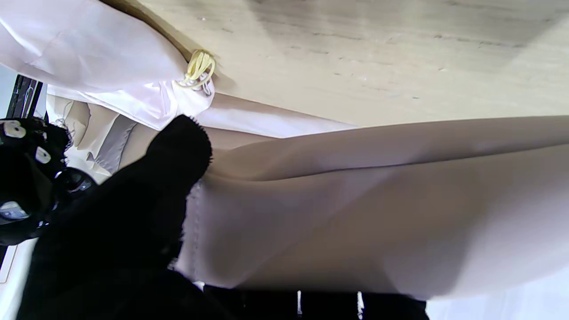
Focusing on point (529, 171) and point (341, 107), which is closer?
point (529, 171)

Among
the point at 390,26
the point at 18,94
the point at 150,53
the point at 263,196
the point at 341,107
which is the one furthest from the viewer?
the point at 18,94

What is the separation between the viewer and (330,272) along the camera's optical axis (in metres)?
0.086

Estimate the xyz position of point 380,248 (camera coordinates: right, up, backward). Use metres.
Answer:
(0.037, -0.029, -0.085)

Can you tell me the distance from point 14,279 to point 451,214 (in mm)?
1176

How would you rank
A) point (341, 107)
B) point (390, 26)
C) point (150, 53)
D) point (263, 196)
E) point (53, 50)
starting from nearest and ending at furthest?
point (263, 196)
point (390, 26)
point (53, 50)
point (150, 53)
point (341, 107)

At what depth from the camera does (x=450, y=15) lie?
0.482 ft

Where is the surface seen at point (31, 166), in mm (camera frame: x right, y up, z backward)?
(-211, -1, -207)

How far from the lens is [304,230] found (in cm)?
8.8

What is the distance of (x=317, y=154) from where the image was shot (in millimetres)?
88

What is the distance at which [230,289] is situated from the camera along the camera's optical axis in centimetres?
9.1

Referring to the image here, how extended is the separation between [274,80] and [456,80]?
24.0cm

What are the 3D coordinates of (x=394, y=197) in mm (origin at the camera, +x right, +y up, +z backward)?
(42, -11, -84)

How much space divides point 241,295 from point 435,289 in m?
0.069

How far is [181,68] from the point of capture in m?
0.350

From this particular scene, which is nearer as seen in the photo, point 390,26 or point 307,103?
point 390,26

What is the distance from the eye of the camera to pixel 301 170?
0.088 metres

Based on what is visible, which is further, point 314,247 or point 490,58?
point 490,58

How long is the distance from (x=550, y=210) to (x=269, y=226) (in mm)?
94

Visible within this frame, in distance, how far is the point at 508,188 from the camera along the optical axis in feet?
0.260

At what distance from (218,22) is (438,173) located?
0.255 m

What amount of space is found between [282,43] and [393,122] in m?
0.235

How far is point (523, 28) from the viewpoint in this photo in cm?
13.8
